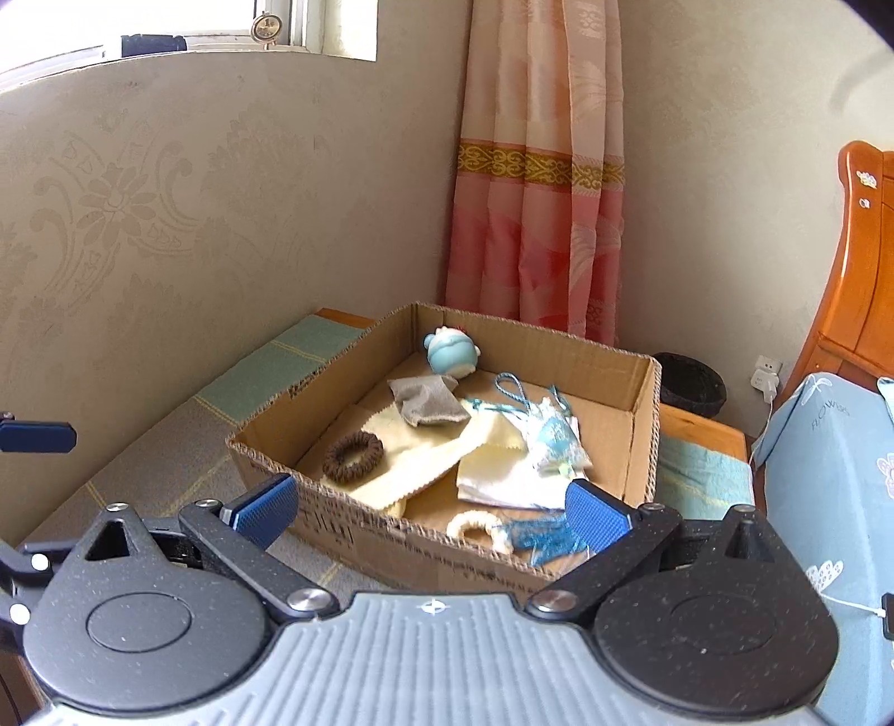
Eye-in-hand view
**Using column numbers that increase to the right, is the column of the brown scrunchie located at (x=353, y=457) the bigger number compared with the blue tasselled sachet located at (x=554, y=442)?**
No.

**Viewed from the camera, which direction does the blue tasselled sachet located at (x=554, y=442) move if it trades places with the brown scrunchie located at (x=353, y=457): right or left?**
Left.

